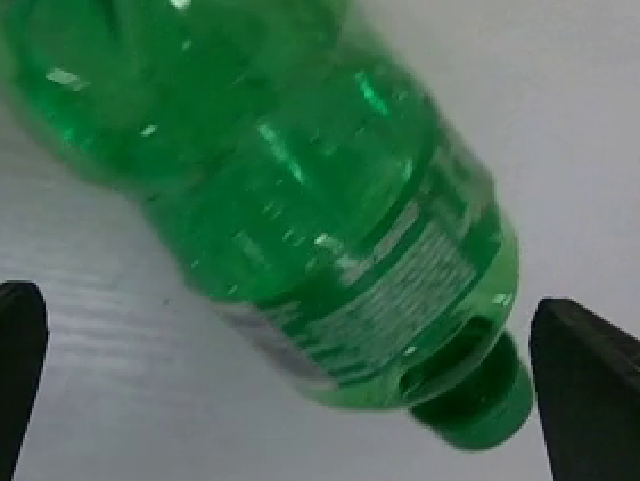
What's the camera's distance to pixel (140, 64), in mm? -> 135 mm
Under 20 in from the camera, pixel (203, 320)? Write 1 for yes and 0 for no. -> 1
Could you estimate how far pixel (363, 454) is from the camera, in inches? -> 10.6 in
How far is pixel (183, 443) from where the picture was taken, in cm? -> 23.4 cm
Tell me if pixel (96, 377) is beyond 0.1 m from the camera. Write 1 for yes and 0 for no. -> 1
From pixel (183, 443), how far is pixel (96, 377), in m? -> 0.035 m
